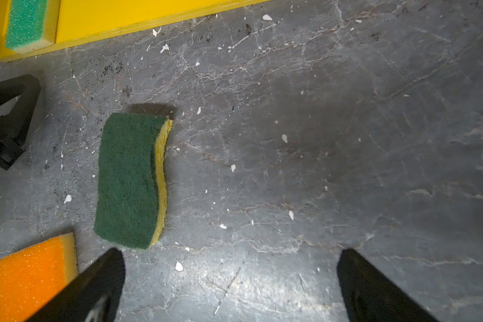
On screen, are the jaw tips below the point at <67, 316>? No.
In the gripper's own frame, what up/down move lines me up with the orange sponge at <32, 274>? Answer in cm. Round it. The up/down move of the end effector in its own frame that lines it up with the orange sponge at <32, 274> is 15 cm down.
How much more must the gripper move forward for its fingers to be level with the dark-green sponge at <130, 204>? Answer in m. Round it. Something like 0.09 m.
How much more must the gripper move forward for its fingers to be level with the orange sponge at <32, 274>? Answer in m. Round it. Something like 0.09 m.
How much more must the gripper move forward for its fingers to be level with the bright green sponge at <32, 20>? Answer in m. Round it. Something like 0.25 m.
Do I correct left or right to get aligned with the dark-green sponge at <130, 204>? Should be left.
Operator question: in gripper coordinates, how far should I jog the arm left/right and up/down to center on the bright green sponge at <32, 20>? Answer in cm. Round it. Shift 24 cm to the left and 8 cm up.
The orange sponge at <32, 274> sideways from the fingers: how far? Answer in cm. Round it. 21 cm to the left, roughly.
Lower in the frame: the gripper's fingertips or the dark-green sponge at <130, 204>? The gripper's fingertips are lower in the frame.
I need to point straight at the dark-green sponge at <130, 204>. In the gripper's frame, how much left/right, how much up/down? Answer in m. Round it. The alignment correction needed for the dark-green sponge at <130, 204> in the tool frame is 0.09 m to the left and 0.06 m down.
